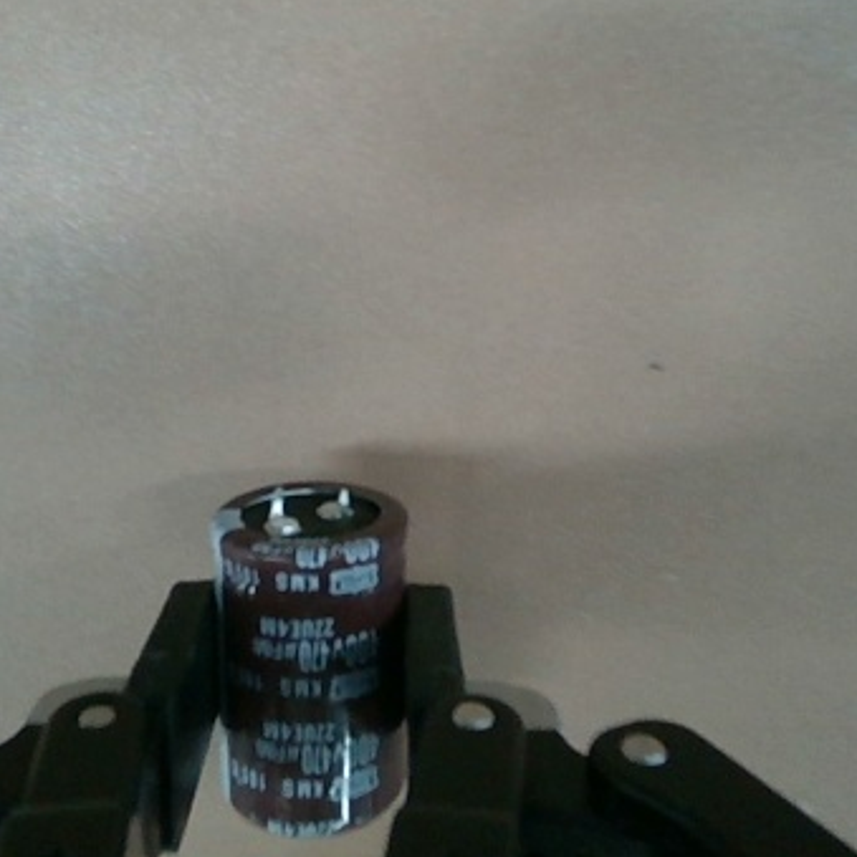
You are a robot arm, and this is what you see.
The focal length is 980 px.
Operator: Give me a length estimate for the dark brown cylindrical capacitor. No need to be exact. Reply in plain English.
Robot: Probably 0.05 m.
Operator: How far away does the dark brown cylindrical capacitor sit from the point where this was shot? No need to be exact. Reply in plain English.
Robot: Roughly 0.14 m from the viewpoint.
Operator: Does the dark brown cylindrical capacitor fit in 0.038 m of space side to side? Return a boolean.
Robot: true
